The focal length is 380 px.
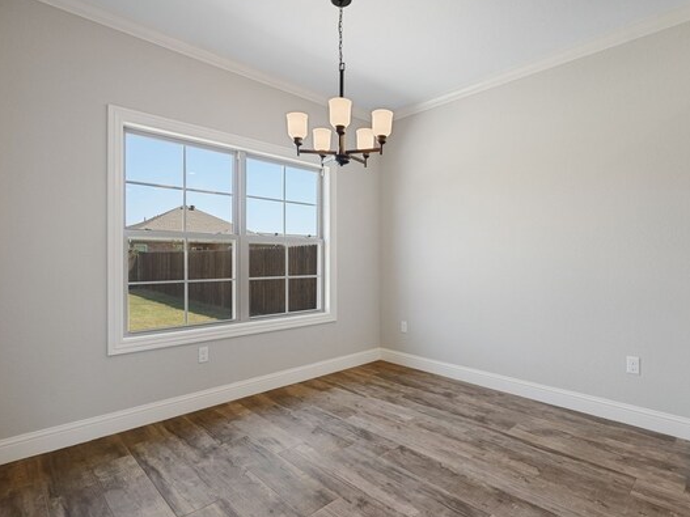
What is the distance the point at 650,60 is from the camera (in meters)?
2.61

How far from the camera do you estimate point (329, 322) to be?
4042 mm

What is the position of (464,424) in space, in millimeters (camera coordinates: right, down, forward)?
(890, 1236, 2740)

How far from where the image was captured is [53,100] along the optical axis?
2.53 meters

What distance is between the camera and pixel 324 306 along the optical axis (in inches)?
162

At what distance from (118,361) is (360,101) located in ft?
10.8

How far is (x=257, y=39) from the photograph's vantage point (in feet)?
9.77

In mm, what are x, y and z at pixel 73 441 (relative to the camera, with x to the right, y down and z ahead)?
(-1763, 1200, 2544)

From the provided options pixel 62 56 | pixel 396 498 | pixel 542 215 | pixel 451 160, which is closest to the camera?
pixel 396 498

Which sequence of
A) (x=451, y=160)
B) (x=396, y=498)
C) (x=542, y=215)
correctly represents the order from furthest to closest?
(x=451, y=160) → (x=542, y=215) → (x=396, y=498)

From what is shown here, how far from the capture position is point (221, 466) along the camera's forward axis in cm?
225

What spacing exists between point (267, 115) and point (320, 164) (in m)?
0.70

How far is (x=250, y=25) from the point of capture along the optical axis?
280 cm

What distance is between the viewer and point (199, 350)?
3143mm

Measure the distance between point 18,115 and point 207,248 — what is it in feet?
4.70

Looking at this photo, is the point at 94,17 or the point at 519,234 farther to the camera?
the point at 519,234

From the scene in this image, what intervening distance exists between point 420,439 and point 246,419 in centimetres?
132

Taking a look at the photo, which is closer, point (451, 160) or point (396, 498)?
point (396, 498)

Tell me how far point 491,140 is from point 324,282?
219cm

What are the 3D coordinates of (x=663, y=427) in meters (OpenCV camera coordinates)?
(2.24, 1.19, 2.52)

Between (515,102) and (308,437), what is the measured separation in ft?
10.7

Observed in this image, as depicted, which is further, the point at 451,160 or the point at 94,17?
the point at 451,160

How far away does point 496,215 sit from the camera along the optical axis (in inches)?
137
